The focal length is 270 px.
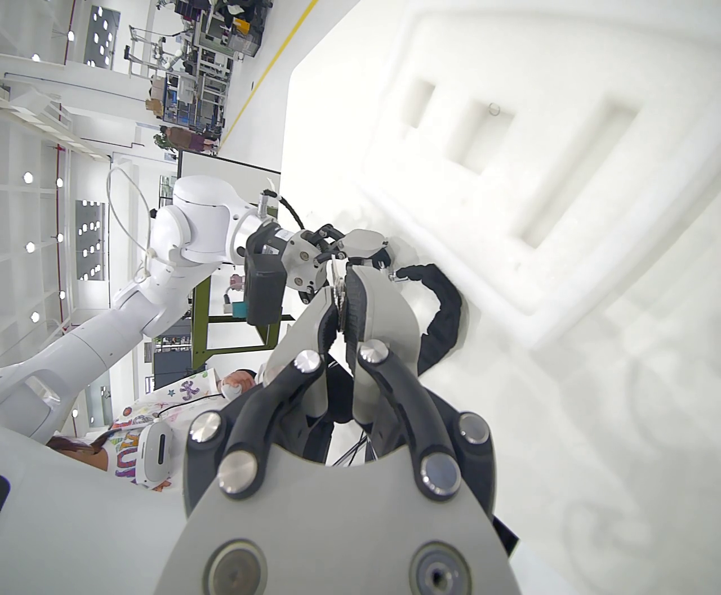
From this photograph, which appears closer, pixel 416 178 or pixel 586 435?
pixel 586 435

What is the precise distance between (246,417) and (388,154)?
307 mm

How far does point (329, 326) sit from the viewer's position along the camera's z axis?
112 millimetres

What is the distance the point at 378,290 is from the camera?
0.11m

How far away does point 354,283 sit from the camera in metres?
0.12

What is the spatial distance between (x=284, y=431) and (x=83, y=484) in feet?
1.18

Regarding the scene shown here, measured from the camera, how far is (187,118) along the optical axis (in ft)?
16.79

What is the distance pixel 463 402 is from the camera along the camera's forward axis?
26.6 centimetres

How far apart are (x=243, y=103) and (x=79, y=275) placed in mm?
5103

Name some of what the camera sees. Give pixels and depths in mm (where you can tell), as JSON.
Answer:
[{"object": "key", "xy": [337, 291]}, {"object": "sleeve", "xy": [445, 320], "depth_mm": 260}]

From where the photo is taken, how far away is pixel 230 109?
521.2 cm

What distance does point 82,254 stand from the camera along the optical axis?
5.49 m

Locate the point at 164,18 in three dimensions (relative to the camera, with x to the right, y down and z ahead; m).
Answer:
(-3.410, -4.932, 4.453)

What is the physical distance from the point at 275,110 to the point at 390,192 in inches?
132.20

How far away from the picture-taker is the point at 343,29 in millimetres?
443

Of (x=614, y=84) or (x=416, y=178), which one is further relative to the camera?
(x=416, y=178)

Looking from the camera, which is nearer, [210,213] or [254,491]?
[254,491]

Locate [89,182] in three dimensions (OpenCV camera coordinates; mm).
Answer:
(-5471, -2178, 5320)
